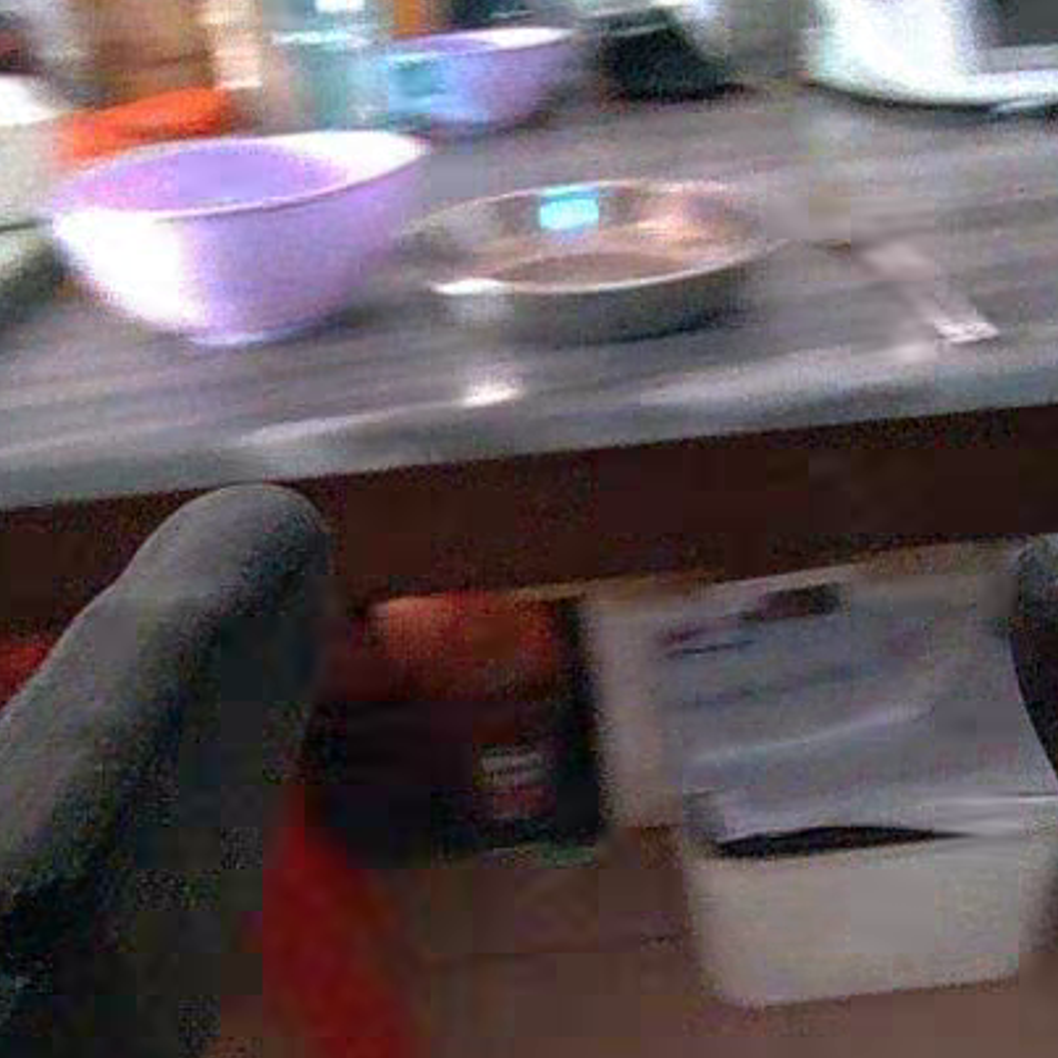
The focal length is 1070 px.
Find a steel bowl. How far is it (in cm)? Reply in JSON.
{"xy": [607, 261], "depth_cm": 47.8}
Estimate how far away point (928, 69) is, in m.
0.699
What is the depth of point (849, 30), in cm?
71.3
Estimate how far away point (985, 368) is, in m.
0.371
